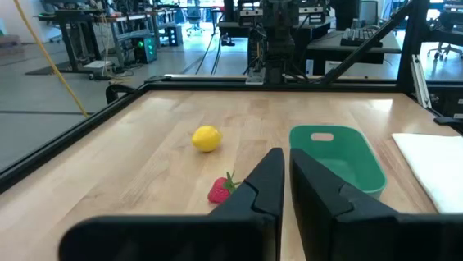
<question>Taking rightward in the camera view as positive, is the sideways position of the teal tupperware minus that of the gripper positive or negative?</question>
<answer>Positive</answer>
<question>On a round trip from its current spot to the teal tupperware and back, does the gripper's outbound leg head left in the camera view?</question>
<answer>No</answer>
